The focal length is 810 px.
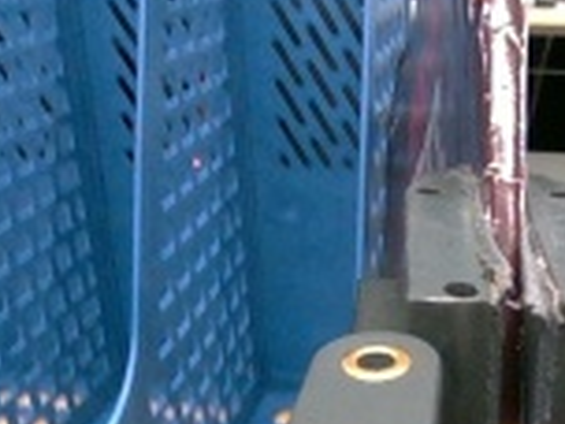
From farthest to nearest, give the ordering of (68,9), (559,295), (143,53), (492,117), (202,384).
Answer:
(68,9)
(202,384)
(143,53)
(492,117)
(559,295)

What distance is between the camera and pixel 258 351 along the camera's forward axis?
0.444 m

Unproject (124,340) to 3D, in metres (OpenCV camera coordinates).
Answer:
(-0.085, 0.071, 0.467)

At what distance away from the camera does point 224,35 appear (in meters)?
0.383

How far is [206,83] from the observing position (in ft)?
1.191

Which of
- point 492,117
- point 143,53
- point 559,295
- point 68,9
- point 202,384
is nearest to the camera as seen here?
point 559,295

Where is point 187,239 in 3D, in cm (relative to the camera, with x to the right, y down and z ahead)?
(-3.8, 1.2, 35.0)

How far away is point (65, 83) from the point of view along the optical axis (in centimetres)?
41.4

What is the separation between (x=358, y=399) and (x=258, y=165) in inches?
13.87

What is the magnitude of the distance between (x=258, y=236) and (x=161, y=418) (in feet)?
0.416

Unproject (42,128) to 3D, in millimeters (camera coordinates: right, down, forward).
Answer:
(-108, -39, 398)

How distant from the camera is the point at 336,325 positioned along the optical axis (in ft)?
1.426

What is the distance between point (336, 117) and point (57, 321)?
168mm

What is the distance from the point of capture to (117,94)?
16.81 inches

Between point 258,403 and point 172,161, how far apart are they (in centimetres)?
17.0

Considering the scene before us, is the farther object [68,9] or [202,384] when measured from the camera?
[68,9]

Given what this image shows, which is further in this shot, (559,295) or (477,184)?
(477,184)

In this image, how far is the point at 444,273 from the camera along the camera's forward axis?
8.5 cm

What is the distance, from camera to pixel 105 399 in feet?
1.514

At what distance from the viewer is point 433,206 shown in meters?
0.102

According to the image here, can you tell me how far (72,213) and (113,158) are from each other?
3.6 centimetres

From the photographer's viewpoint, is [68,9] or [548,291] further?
[68,9]

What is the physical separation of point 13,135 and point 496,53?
1.008ft
